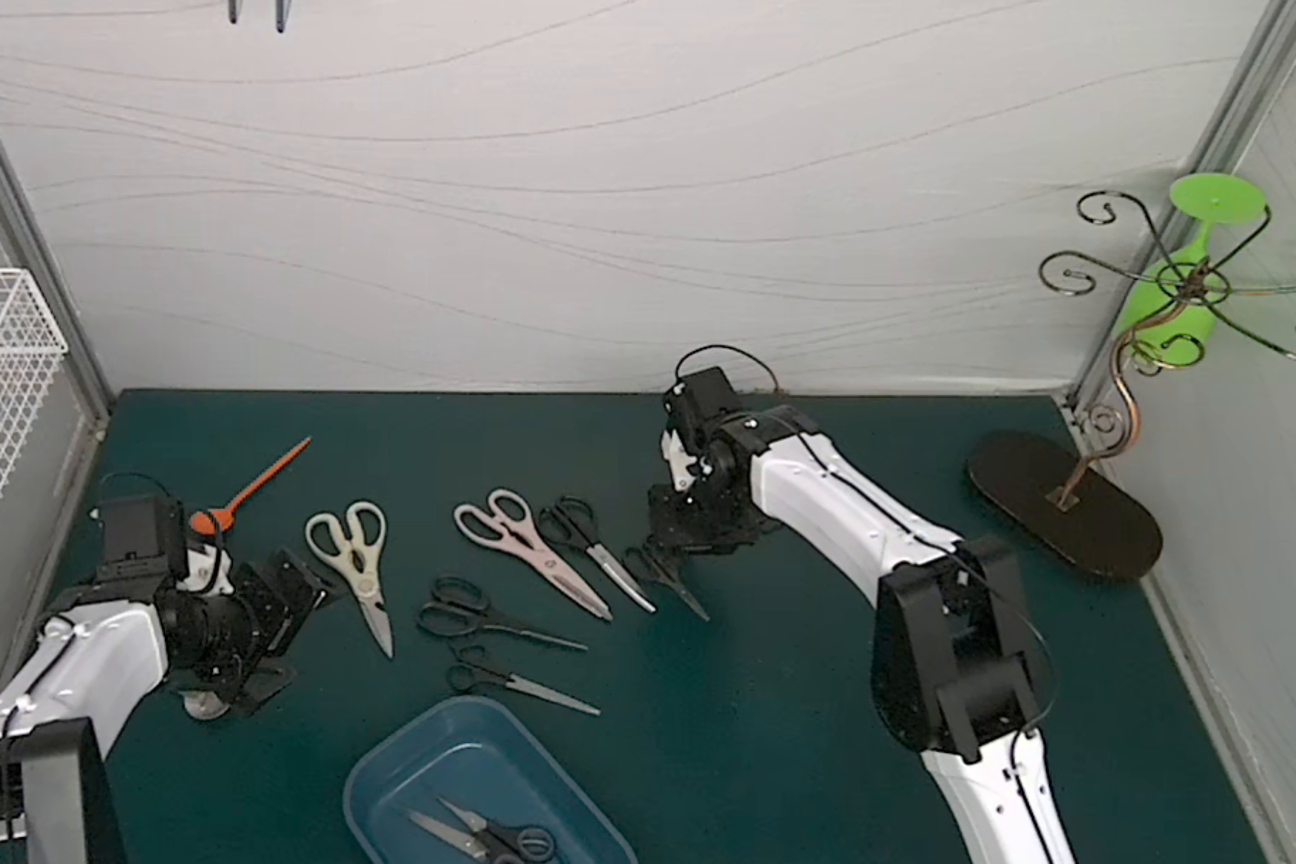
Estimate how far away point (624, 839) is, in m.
0.834
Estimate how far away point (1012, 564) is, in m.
0.671
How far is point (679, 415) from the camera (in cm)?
93.2
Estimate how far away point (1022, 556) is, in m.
1.103
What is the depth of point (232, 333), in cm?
120.5
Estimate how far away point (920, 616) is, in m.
0.654
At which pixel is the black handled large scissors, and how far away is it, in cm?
(506, 853), 87.3 cm
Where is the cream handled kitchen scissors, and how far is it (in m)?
(354, 540), 1.094 m
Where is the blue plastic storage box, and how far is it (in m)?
(472, 753), 0.942 m
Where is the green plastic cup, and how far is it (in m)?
(1171, 311), 0.898 m
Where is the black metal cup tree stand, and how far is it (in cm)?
(1035, 485), 112.5 cm
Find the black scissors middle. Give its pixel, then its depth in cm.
(456, 610), 104.6 cm
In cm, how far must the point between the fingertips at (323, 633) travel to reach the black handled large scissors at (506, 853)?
25.0
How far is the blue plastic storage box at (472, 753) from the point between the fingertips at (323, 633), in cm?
17.3
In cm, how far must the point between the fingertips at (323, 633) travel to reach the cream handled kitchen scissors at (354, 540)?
18.2
